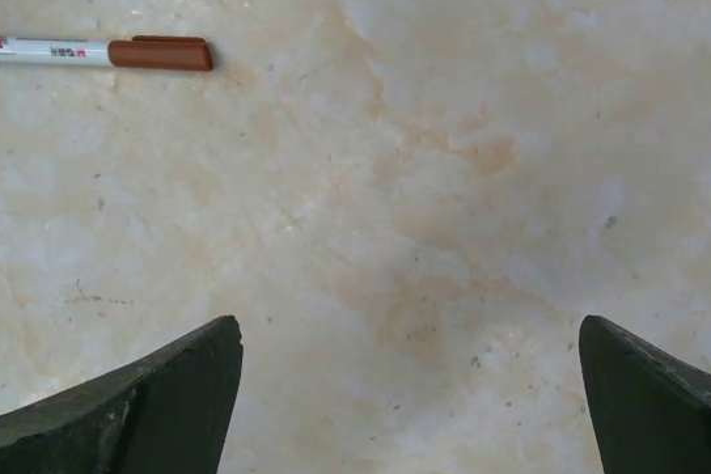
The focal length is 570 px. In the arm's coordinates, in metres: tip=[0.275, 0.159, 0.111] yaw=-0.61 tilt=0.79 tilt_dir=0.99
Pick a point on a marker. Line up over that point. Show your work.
Marker: pixel (149, 51)
Going straight down, the gripper lands at: (422, 280)
Error right in the picture ≈ -0.112 m
Error up in the picture ≈ 0.095 m
Picture right, in the arm's axes = (cos(yaw), sin(yaw)) = (cos(-0.61), sin(-0.61)) = (0.820, -0.573)
Picture up, in the arm's axes = (-sin(yaw), cos(yaw)) = (0.573, 0.820)
Move = error right × picture right + error up × picture up = -0.112 × (0.820, -0.573) + 0.095 × (0.573, 0.820) = (-0.037, 0.142) m
Goal = tip + move = (0.275, 0.159) + (-0.037, 0.142) = (0.238, 0.301) m
Distance to move = √((-0.037)² + 0.142²) = 0.147 m
Lined up already (within 0.02 m)? 0.147 ≥ 0.02, so no
